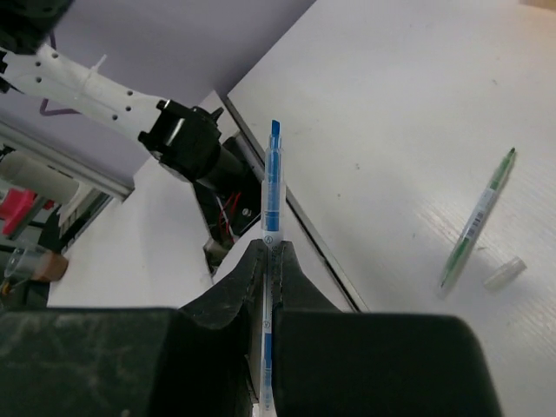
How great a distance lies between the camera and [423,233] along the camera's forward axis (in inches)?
12.36

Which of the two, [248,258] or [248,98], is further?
[248,98]

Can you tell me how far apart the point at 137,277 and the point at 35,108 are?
0.365 meters

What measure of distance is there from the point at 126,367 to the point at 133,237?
27.05 inches

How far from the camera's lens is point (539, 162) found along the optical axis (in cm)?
28.1

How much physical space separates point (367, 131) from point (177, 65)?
0.438 meters

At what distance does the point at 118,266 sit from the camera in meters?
0.640

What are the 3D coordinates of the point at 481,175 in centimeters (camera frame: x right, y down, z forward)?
(17.7, -2.7, 30.5)

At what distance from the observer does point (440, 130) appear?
13.85 inches

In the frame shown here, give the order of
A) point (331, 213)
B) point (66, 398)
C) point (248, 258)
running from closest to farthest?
point (66, 398), point (248, 258), point (331, 213)

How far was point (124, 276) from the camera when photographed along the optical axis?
60.7 centimetres

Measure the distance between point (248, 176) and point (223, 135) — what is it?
14.5cm

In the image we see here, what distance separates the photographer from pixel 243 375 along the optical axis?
0.209 feet

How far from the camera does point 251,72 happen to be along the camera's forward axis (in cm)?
67.1

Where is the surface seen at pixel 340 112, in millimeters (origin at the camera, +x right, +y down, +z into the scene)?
(75, -126, 459)

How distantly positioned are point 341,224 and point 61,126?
592 millimetres

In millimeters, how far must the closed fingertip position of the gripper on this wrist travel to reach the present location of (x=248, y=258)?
30

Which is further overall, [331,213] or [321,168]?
[321,168]

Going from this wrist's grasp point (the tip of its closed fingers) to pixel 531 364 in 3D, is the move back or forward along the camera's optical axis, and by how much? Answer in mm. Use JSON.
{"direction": "forward", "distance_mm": 79}

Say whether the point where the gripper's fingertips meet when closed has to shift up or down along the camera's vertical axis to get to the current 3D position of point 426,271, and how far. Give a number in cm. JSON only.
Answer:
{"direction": "down", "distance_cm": 3.8}

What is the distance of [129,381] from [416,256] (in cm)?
31.0

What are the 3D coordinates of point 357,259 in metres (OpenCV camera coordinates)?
(0.073, 0.054, 0.344)

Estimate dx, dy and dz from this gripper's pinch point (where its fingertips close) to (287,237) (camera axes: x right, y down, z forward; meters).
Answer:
(0.009, 0.019, 0.258)

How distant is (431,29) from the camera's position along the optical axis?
0.425m

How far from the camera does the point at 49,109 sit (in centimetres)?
62.0

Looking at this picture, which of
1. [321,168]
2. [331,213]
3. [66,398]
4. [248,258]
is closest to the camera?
[66,398]

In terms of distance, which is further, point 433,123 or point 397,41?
point 397,41
